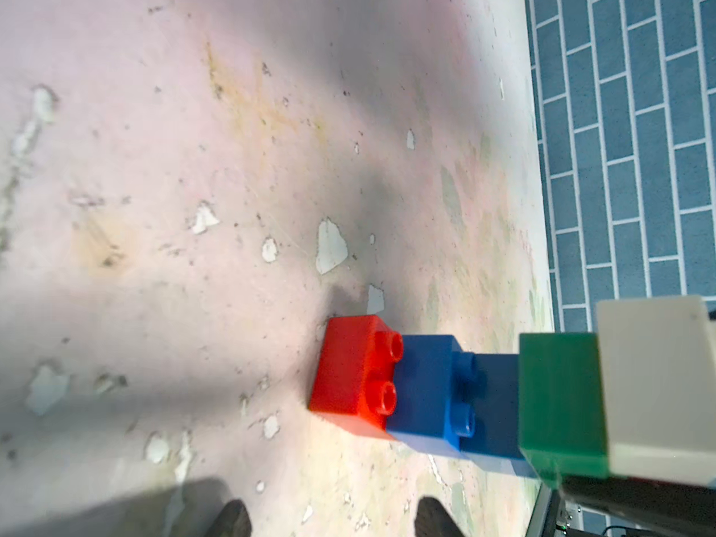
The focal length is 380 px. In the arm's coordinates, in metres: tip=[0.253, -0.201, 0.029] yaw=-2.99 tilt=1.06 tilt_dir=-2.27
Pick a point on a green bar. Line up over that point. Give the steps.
Green bar: pixel (558, 400)
Where the gripper would land: (278, 487)
Error right in the image: about 0.036 m
Error up in the image: about 0.023 m
Image right, in the arm's axes = (cos(yaw), sin(yaw)) = (cos(-2.99), sin(-2.99)) = (-0.989, -0.151)
Image up, in the arm's axes = (-sin(yaw), cos(yaw)) = (0.151, -0.989)
Move = error right * image right + error up * image up = 0.036 * (-0.989, -0.151) + 0.023 * (0.151, -0.989) = (-0.032, -0.028) m
Target = tip + move = (0.253, -0.201) + (-0.032, -0.028) = (0.221, -0.229) m
Length of the move = sqrt((-0.032)^2 + (-0.028)^2) = 0.043 m
Already lined up (within 0.02 m)? 0.043 >= 0.02, so no
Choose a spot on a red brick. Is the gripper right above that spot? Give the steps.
Red brick: pixel (348, 376)
Where the gripper would land: (278, 487)
Error right in the image: about 0.017 m
Error up in the image: about 0.028 m
Image right, in the arm's axes = (cos(yaw), sin(yaw)) = (cos(-2.99), sin(-2.99)) = (-0.989, -0.151)
Image up, in the arm's axes = (-sin(yaw), cos(yaw)) = (0.151, -0.989)
Move = error right * image right + error up * image up = 0.017 * (-0.989, -0.151) + 0.028 * (0.151, -0.989) = (-0.013, -0.030) m
Target = tip + move = (0.253, -0.201) + (-0.013, -0.030) = (0.240, -0.231) m
Length of the move = sqrt((-0.013)^2 + (-0.030)^2) = 0.033 m
Lined up (within 0.02 m)? 0.033 >= 0.02, so no
